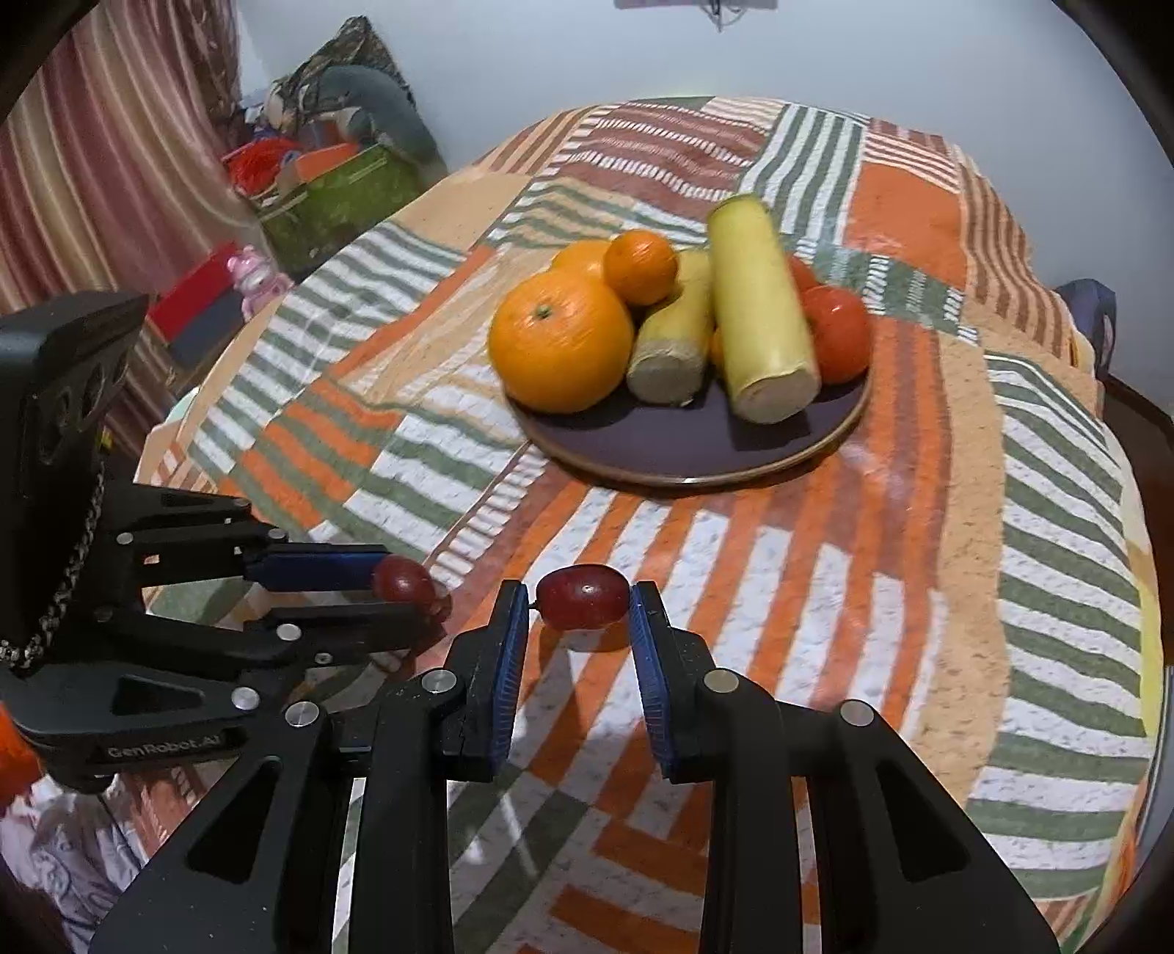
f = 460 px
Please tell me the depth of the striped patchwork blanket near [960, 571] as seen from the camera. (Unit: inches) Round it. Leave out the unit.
5

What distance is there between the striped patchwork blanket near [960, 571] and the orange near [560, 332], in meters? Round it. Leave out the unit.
0.19

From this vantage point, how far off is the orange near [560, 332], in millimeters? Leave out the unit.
175

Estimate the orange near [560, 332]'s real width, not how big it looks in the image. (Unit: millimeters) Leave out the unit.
62

